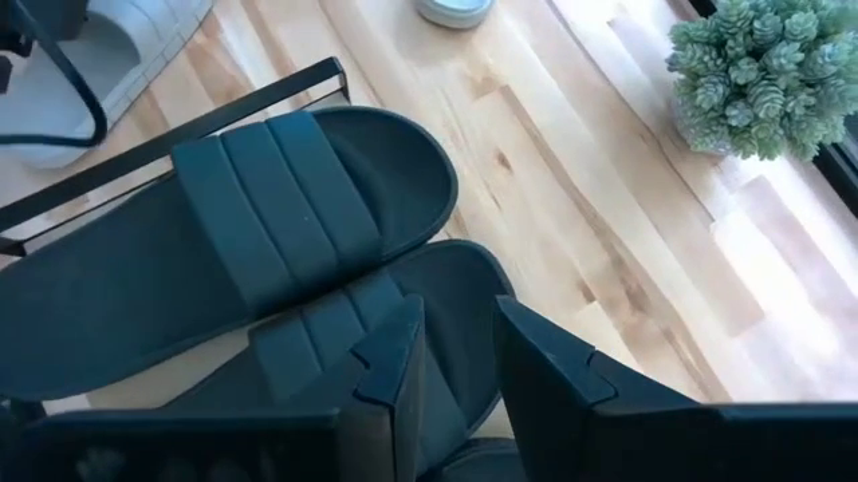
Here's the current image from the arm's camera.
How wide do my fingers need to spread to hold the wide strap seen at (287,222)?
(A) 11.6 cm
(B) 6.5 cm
(B) 6.5 cm
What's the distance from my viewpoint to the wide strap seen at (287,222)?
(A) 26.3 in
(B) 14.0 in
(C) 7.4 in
(C) 7.4 in
